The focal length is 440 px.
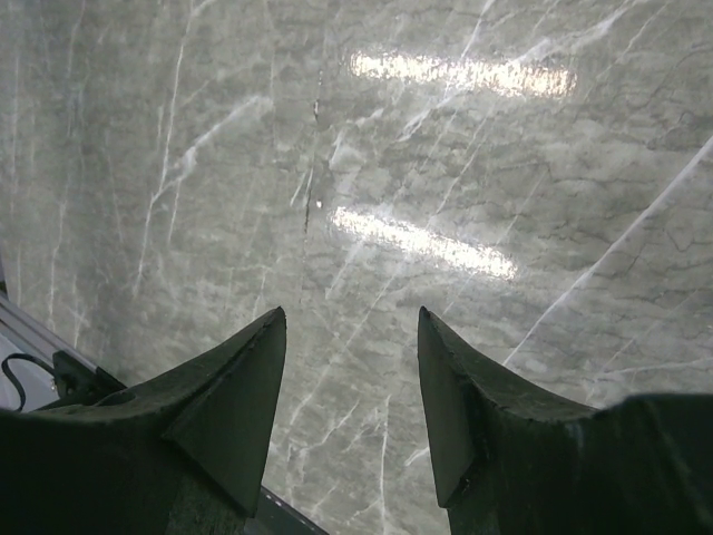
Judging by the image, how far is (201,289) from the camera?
352mm

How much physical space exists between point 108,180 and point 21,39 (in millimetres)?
169

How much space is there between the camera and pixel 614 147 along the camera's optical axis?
0.179 m

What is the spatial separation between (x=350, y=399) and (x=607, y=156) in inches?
8.17

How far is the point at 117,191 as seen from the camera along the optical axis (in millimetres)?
385

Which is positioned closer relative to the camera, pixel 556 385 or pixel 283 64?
pixel 556 385

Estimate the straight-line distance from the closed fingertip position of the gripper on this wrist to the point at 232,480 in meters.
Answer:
0.068

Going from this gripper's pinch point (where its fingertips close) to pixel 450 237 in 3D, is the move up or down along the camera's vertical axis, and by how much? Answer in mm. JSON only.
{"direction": "up", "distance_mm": 33}

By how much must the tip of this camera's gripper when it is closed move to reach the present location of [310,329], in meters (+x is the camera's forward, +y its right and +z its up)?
(0.148, -0.032, -0.025)

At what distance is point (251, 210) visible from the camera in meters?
0.301

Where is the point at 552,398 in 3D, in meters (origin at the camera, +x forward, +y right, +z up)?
(0.077, 0.033, -0.023)

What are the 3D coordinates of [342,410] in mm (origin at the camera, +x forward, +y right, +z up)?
(299, -16, -100)

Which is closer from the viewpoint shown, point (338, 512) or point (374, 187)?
point (374, 187)

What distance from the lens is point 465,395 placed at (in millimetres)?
79

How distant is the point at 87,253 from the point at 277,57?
0.315m

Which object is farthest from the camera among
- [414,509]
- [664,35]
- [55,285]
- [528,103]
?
[55,285]

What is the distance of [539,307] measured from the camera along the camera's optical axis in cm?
21.1

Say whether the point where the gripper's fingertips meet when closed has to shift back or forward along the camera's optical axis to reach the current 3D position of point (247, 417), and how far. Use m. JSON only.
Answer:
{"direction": "back", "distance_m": 0.047}

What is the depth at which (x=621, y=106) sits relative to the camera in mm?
174

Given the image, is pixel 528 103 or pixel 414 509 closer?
pixel 528 103

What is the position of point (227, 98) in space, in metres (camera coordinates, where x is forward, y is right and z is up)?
(0.288, -0.091, 0.110)

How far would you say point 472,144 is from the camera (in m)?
0.210

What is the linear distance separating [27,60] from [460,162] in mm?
445

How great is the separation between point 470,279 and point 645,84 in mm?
111

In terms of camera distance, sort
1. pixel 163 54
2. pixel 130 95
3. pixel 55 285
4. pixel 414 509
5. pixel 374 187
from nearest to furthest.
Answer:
pixel 374 187, pixel 414 509, pixel 163 54, pixel 130 95, pixel 55 285

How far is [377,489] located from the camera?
0.983 feet

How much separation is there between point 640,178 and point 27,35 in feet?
1.688
